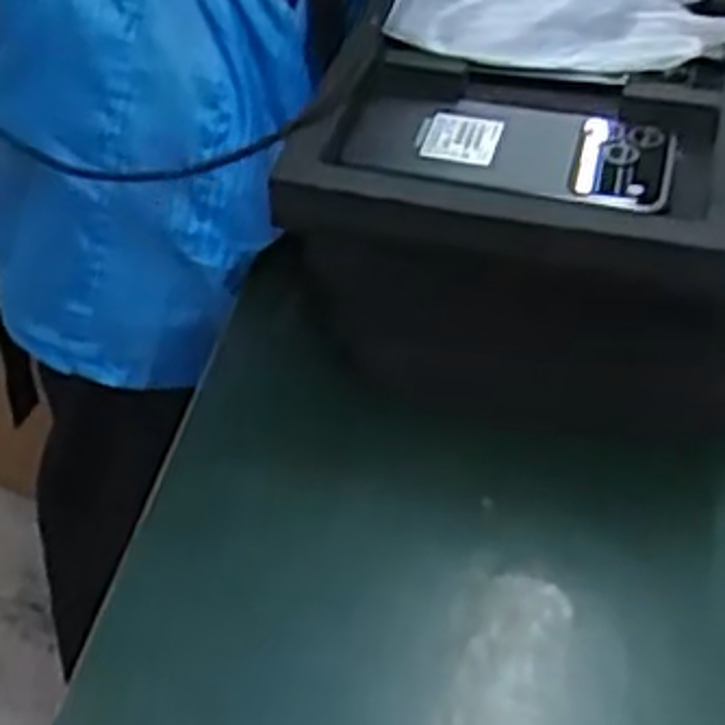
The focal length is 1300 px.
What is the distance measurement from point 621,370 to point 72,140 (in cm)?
31.8

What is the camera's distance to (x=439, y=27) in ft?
2.33

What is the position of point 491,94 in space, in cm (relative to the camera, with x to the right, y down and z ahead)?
(6.8, -14.3, 69.1)

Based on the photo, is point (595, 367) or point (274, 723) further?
point (595, 367)

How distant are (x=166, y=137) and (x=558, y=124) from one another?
205 millimetres

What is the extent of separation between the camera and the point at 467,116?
0.67 meters

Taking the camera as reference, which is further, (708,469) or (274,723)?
(708,469)

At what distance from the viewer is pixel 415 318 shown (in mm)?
632

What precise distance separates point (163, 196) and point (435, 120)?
0.16 meters

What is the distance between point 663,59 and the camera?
0.69m

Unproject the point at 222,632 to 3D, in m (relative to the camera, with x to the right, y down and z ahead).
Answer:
(-0.061, 0.118, 0.571)

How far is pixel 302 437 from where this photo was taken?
0.65 meters

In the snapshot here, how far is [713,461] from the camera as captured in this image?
2.150 ft

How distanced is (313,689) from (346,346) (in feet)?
0.58

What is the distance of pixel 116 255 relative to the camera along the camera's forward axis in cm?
73.2

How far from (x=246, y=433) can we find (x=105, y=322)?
0.15 m

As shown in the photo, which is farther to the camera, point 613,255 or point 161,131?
point 161,131

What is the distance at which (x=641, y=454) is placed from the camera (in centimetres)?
65.6

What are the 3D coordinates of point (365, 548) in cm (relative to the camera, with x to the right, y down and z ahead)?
(0.1, 8.6, 61.2)

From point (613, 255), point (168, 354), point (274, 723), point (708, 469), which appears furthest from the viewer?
point (168, 354)

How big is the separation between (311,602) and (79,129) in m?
0.29

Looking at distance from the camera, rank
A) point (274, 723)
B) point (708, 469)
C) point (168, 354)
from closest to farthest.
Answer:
point (274, 723)
point (708, 469)
point (168, 354)

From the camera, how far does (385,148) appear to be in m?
0.65
